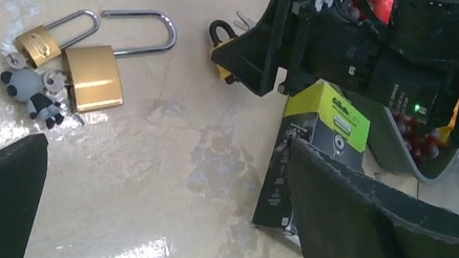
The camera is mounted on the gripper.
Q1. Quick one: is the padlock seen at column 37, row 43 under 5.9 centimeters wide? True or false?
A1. true

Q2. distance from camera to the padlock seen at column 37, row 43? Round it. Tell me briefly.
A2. The distance from the camera to the padlock seen at column 37, row 43 is 13 inches.

